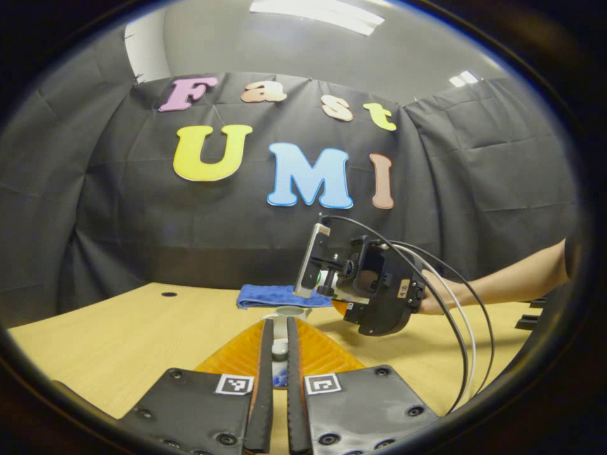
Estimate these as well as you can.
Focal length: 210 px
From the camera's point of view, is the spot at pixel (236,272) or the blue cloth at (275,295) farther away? The spot at pixel (236,272) sits farther back.
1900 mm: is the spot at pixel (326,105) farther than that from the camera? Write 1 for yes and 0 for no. 0
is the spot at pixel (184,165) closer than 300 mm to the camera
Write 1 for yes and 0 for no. 0
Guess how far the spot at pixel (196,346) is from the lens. Roughly 270 mm from the viewpoint.
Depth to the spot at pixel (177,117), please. Roughly 708 mm.
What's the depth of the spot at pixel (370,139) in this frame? 944 mm, roughly.
